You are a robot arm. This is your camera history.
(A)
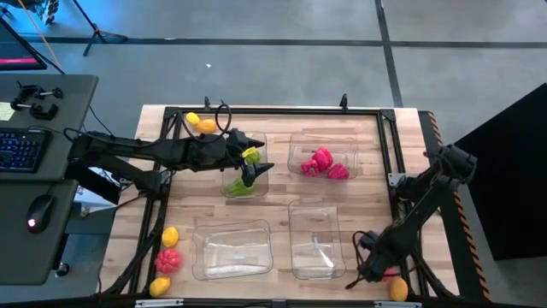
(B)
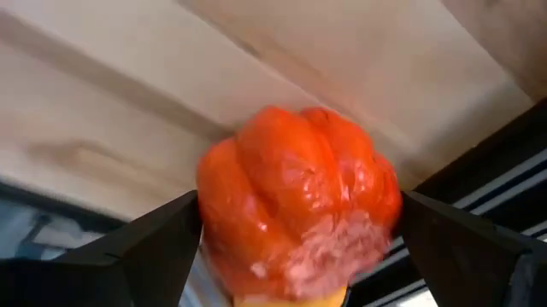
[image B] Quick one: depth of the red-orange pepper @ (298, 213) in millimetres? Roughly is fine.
~80 millimetres.
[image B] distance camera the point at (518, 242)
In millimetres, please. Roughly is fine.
~65 millimetres.
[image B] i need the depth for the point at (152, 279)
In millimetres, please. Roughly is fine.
~70 millimetres.
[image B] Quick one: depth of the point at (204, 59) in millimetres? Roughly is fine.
~104 millimetres.
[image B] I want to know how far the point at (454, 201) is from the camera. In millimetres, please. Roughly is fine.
~142 millimetres.
